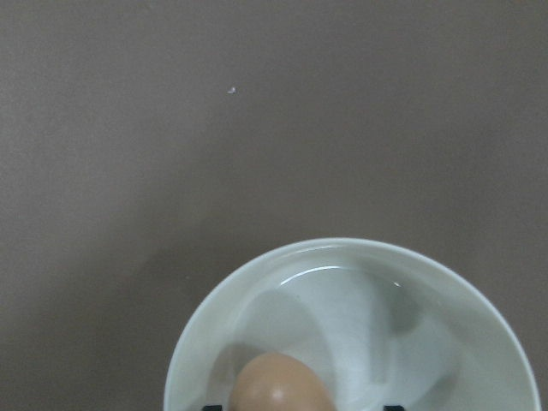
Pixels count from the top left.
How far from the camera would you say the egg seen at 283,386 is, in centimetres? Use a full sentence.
From where the picture was taken, the egg seen at 283,386 is about 15.1 centimetres away.

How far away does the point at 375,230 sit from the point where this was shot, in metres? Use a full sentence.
The distance from the camera to the point at 375,230 is 0.170 metres.

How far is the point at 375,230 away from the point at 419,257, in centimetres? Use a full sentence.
The direct distance between the point at 375,230 and the point at 419,257 works out to 2.3 centimetres.

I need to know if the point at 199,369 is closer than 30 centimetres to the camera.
Yes

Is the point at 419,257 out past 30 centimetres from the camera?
No

